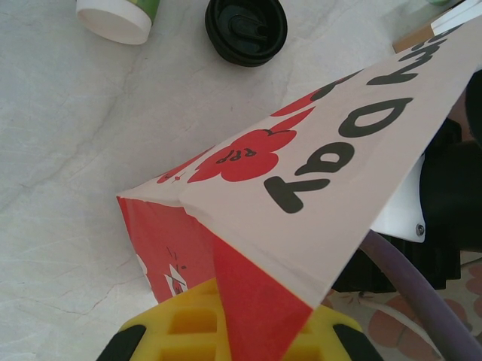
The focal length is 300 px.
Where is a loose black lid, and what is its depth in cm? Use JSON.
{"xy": [246, 30], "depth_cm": 32.8}
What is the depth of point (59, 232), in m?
0.269
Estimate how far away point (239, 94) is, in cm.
34.2
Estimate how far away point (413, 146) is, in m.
0.064
